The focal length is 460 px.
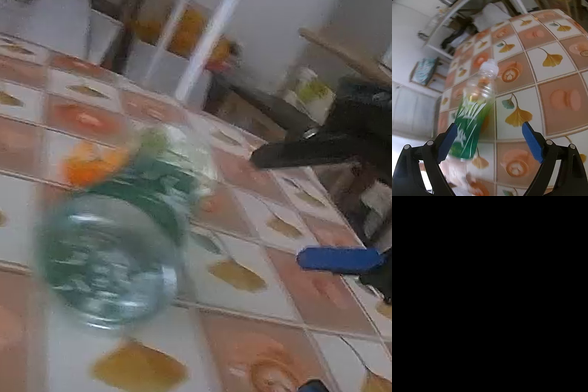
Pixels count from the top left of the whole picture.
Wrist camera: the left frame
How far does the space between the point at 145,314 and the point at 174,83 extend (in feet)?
6.023

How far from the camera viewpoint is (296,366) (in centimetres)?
27.8

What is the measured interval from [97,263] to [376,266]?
0.178 meters

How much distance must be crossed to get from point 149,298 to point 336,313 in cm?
22.5

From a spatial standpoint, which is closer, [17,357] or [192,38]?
[17,357]

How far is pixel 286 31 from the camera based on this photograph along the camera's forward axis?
2.440 m

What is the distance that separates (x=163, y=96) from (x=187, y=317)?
45.5 centimetres

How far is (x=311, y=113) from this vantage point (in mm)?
2105

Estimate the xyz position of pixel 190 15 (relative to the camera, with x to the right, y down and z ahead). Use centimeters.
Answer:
(0.2, -91.6, 219.8)

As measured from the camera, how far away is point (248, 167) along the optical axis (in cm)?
57.0

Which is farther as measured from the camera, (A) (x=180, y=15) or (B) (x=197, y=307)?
(A) (x=180, y=15)

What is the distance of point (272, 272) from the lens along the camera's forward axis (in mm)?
370

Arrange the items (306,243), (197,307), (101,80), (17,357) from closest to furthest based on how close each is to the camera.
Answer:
(17,357) < (197,307) < (306,243) < (101,80)

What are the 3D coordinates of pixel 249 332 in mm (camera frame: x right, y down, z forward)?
(36, 86, 285)

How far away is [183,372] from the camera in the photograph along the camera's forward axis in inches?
8.89

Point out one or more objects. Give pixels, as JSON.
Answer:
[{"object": "empty clear plastic bottle", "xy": [118, 246]}, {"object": "small orange scrap", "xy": [92, 164]}]

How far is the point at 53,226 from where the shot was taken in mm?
195

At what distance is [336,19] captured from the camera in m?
2.334
